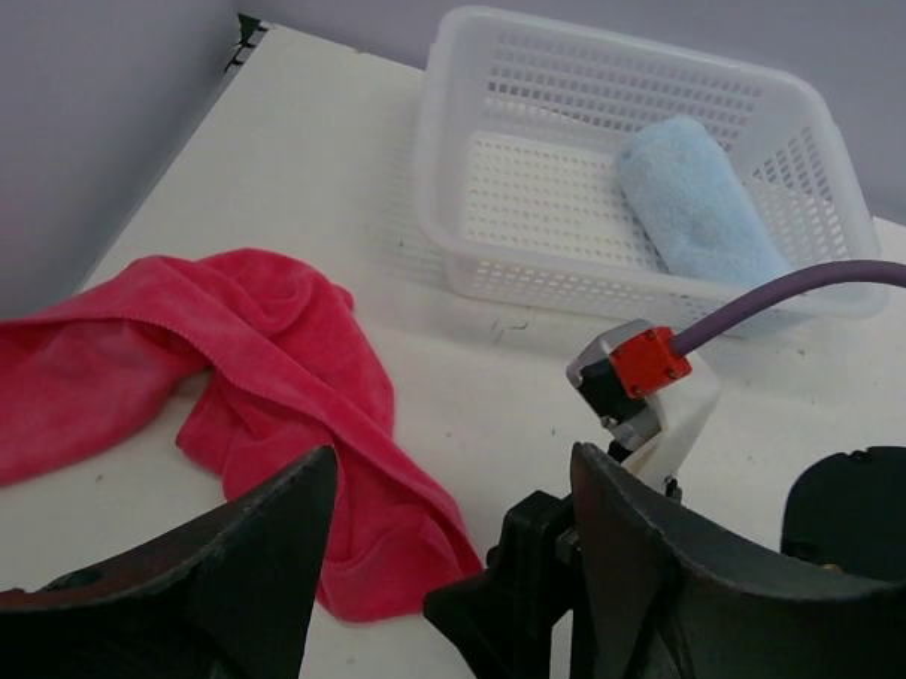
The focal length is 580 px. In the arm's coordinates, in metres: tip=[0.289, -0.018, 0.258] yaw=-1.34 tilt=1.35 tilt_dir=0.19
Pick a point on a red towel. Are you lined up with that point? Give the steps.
Red towel: at (91, 367)
Going straight down, the gripper lands at: (403, 587)
Offset right in the picture ≈ -0.210 m
Offset up in the picture ≈ 0.125 m
Picture right, in the arm's axes = (cos(yaw), sin(yaw)) = (cos(-1.34), sin(-1.34)) = (0.229, -0.973)
Picture up, in the arm's axes = (-sin(yaw), cos(yaw)) = (0.973, 0.229)
Move = offset right · picture right + offset up · picture up = -0.210 · (0.229, -0.973) + 0.125 · (0.973, 0.229) = (0.074, 0.233) m
Target = tip + move = (0.289, -0.018) + (0.074, 0.233) = (0.363, 0.215) m
Distance to move = √(0.074² + 0.233²) = 0.244 m
Lined up (within 0.02 m)? 0.244 ≥ 0.02, so no
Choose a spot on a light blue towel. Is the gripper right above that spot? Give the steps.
Light blue towel: at (688, 197)
Going straight down, the gripper lands at: (403, 587)
Offset right in the picture ≈ 0.206 m
Offset up in the picture ≈ 0.293 m
Picture right, in the arm's axes = (cos(yaw), sin(yaw)) = (cos(-1.34), sin(-1.34)) = (0.229, -0.973)
Picture up, in the arm's axes = (-sin(yaw), cos(yaw)) = (0.973, 0.229)
Move = offset right · picture right + offset up · picture up = 0.206 · (0.229, -0.973) + 0.293 · (0.973, 0.229) = (0.332, -0.133) m
Target = tip + move = (0.289, -0.018) + (0.332, -0.133) = (0.621, -0.151) m
Distance to move = √(0.332² + (-0.133)²) = 0.358 m
Lined up (within 0.02 m)? 0.358 ≥ 0.02, so no
